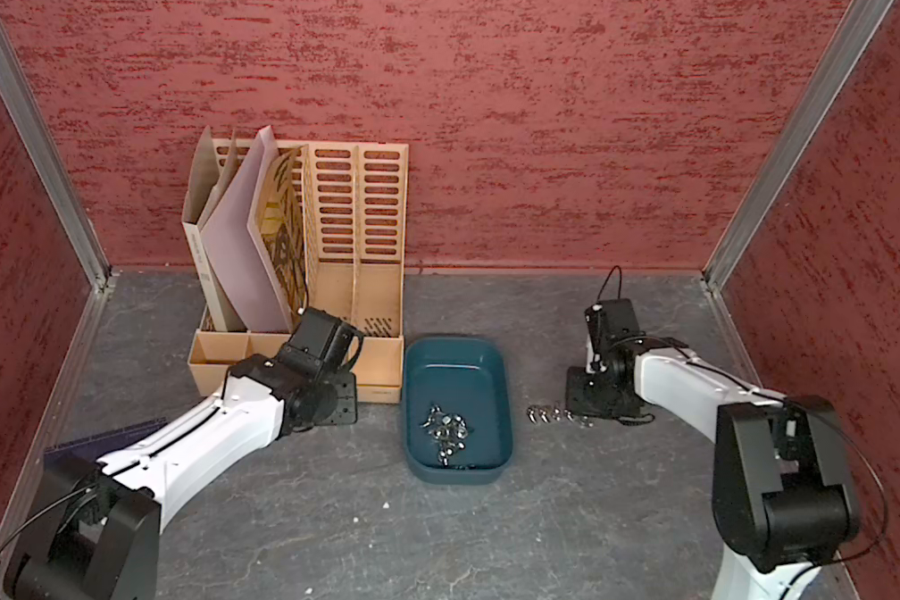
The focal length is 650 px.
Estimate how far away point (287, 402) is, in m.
0.630
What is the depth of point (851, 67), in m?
0.921
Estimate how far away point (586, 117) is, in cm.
101.7
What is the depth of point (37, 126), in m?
1.006
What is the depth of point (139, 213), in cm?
117.1
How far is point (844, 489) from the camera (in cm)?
53.3
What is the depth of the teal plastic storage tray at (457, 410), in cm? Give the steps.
Endpoints: (457, 337), (457, 484)
Physical size ≈ 23.5 cm
Size in the image = 484 - 337 = 147 px
Distance = focal length × physical size / size in the image = 650 × 23.5 / 147 = 103.9 cm
